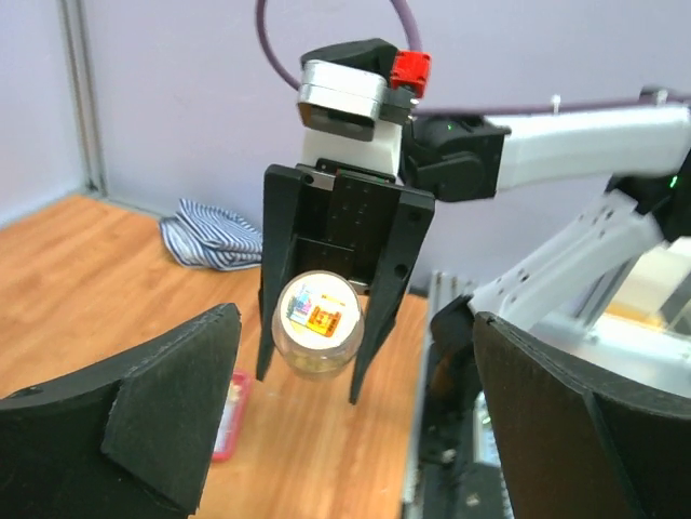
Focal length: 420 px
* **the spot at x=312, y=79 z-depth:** 0.209 m
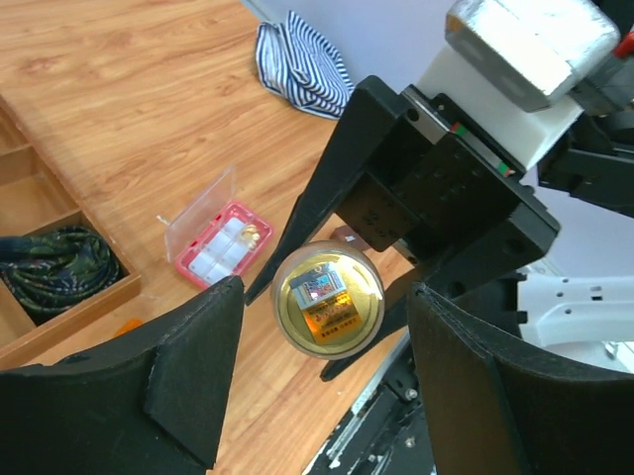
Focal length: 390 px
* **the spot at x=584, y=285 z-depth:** 0.366 m
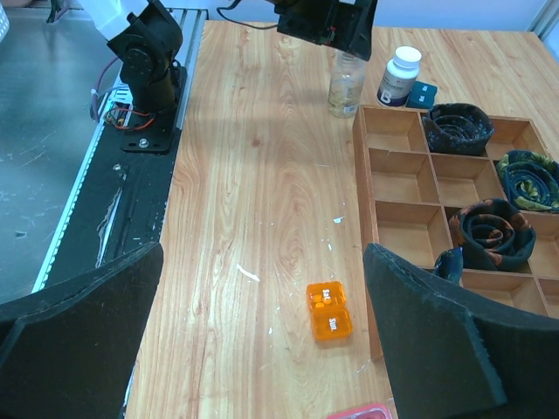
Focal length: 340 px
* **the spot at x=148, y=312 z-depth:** 0.135 m
